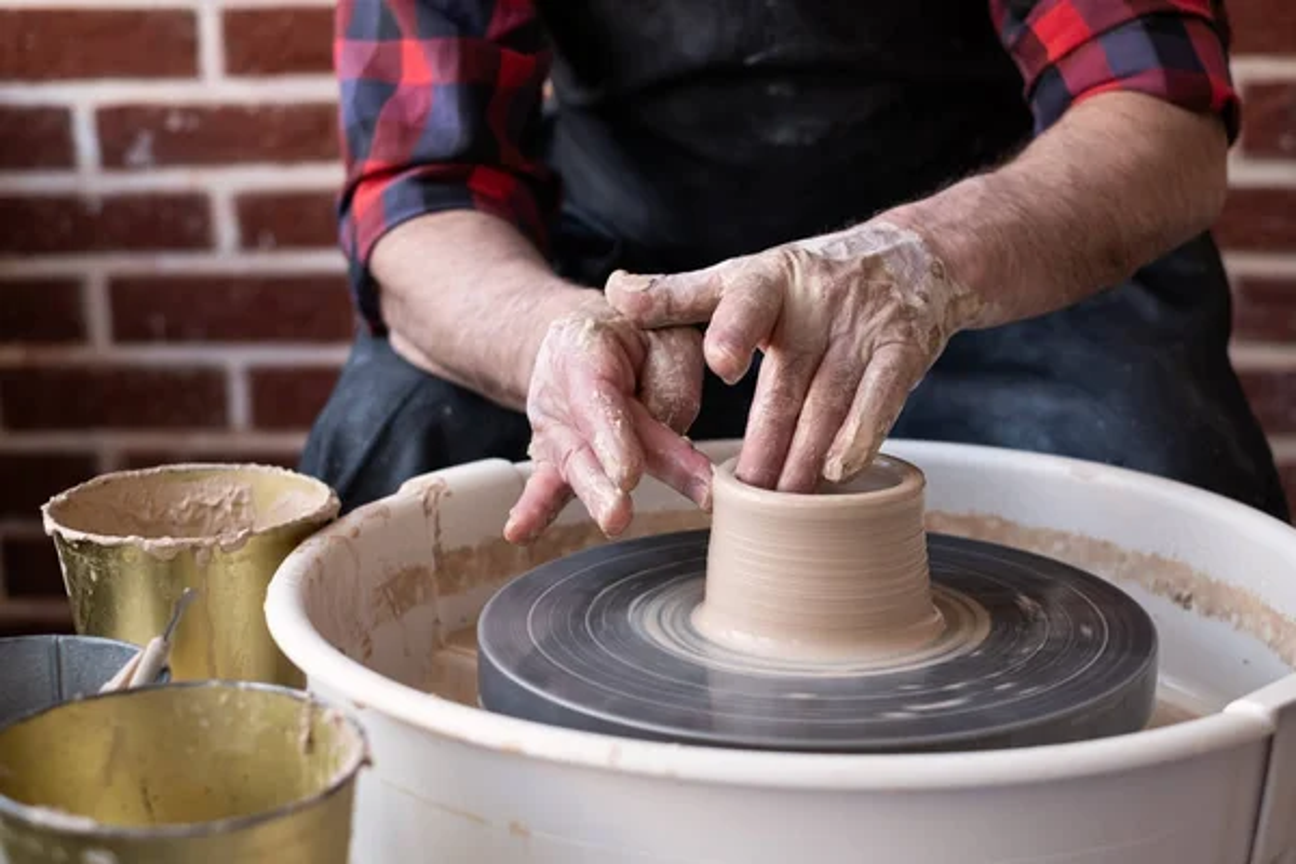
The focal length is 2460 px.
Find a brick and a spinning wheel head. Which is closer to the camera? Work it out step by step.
Brick: pixel (232, 309), depth ≈ 204.0 cm
Spinning wheel head: pixel (744, 700), depth ≈ 110.7 cm
Comparison: 110.7 < 204.0
Answer: spinning wheel head
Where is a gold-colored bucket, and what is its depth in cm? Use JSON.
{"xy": [186, 551], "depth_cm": 119.2}
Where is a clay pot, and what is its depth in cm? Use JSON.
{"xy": [819, 567], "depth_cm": 115.2}
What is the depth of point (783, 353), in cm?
117.5
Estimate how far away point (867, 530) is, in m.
1.148
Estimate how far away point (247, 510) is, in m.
1.325
